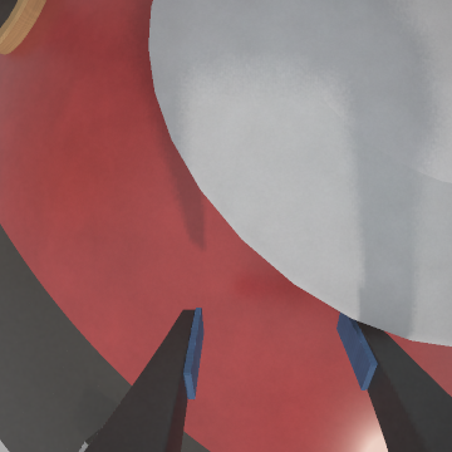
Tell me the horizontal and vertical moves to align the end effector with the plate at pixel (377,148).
Right 3.9 cm; up 6.3 cm
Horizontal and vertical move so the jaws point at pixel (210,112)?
Left 2.4 cm; up 7.4 cm
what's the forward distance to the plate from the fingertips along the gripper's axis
Approximately 1.5 cm
